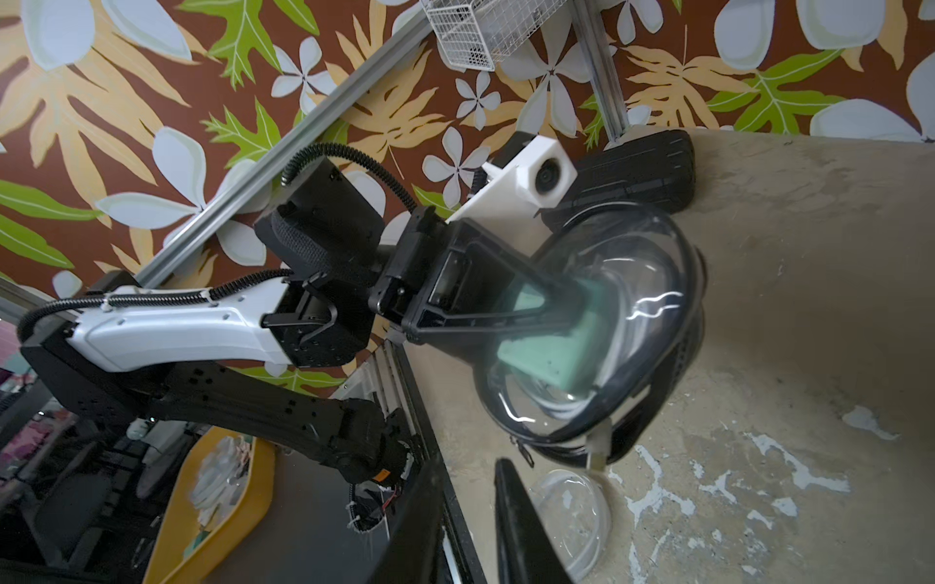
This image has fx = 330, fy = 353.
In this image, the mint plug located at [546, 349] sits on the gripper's right.
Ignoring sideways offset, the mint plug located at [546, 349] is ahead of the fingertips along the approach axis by 0.05 m.
